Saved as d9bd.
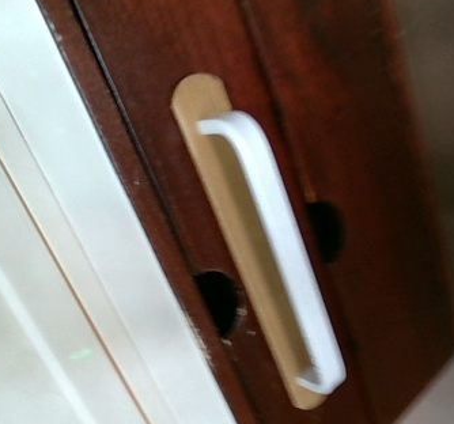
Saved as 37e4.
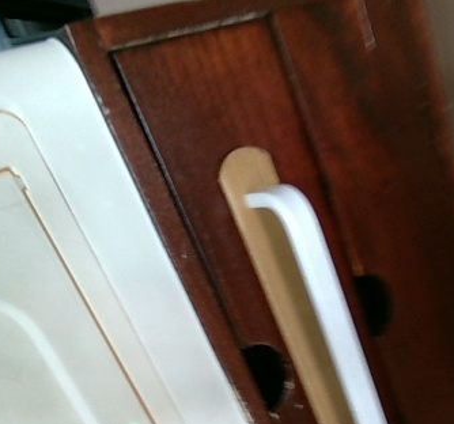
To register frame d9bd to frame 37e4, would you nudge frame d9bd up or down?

down

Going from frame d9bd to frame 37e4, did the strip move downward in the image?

yes

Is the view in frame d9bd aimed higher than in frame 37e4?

no

